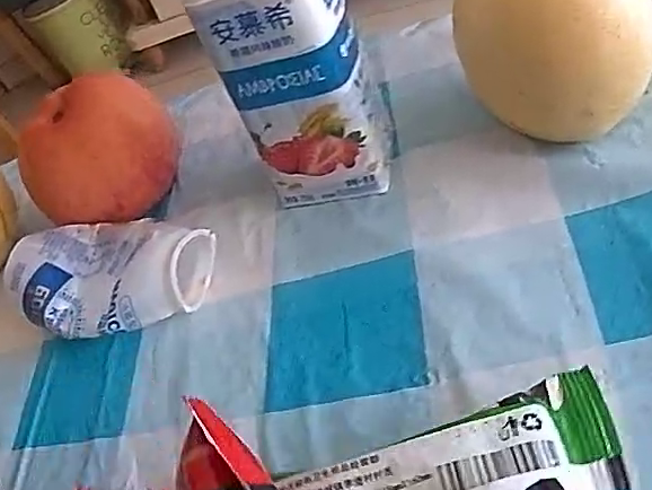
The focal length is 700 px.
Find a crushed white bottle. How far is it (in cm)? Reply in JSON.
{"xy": [112, 286], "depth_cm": 27.9}
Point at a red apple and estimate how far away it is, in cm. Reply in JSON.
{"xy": [100, 150], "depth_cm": 30.0}
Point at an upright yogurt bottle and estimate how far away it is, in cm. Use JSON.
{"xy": [281, 49], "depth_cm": 23.1}
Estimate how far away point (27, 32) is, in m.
1.576
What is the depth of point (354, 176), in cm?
26.9
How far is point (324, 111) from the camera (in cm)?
24.8
